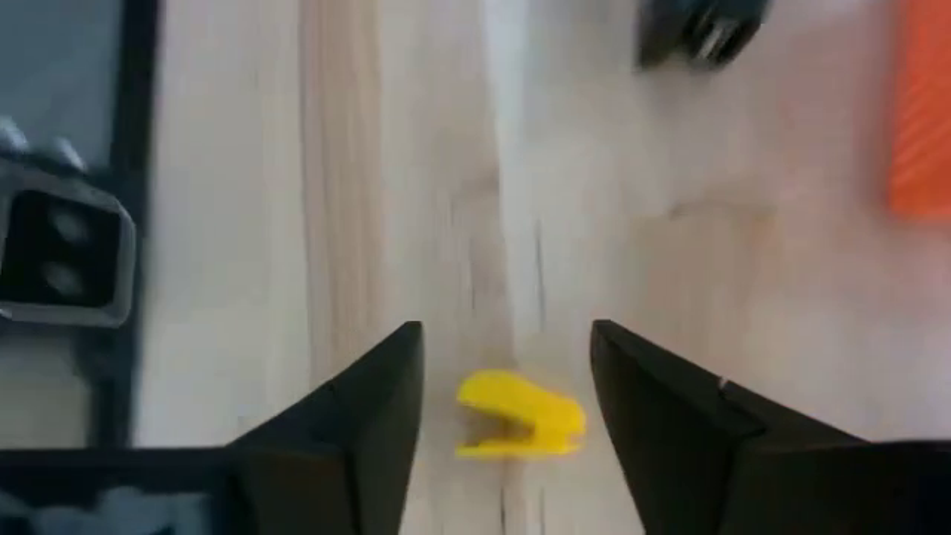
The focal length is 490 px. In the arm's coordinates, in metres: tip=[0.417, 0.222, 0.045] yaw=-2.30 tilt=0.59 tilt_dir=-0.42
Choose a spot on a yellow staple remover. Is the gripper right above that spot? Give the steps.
Yellow staple remover: pixel (519, 413)
Going straight down, the gripper lands at: (537, 352)
Gap right in the picture ≈ -0.004 m
Gap up in the picture ≈ -0.018 m
Picture right, in the arm's axes = (cos(yaw), sin(yaw)) = (cos(-2.30), sin(-2.30)) = (-0.666, -0.746)
Picture up, in the arm's axes = (-sin(yaw), cos(yaw)) = (0.746, -0.666)
Move = gap right × picture right + gap up × picture up = -0.004 × (-0.666, -0.746) + (-0.018) × (0.746, -0.666) = (-0.011, 0.015) m
Goal = tip + move = (0.417, 0.222) + (-0.011, 0.015) = (0.406, 0.237) m
Length of the move = √((-0.011)² + 0.015²) = 0.019 m
Lined up (within 0.02 m)? 0.019 < 0.02, so yes
